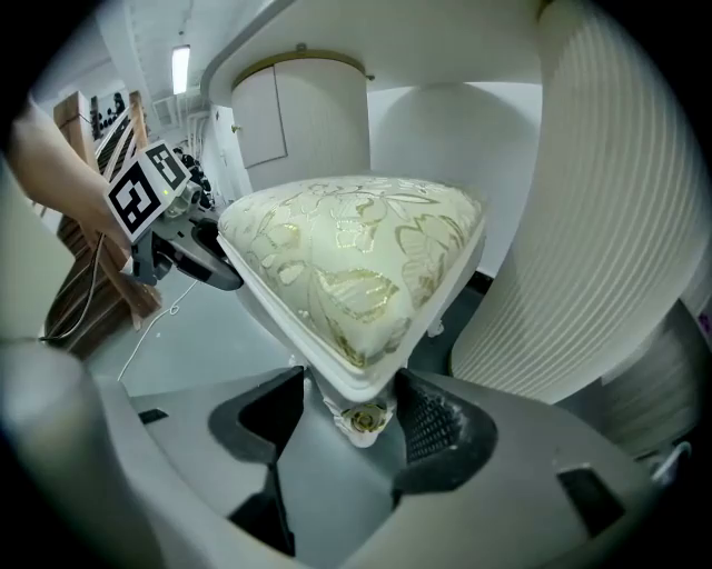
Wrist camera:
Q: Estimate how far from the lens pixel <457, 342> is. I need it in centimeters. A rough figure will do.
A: It's roughly 38 centimeters from the lens.
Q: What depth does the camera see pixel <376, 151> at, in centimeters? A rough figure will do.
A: It's about 64 centimeters away.
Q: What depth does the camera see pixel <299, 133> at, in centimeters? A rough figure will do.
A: Its depth is about 30 centimeters.
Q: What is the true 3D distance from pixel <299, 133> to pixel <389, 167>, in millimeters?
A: Looks like 479 millimeters.
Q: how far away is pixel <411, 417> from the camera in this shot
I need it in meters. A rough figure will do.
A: Its depth is about 0.07 meters.
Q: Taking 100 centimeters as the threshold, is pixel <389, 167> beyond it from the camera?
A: no
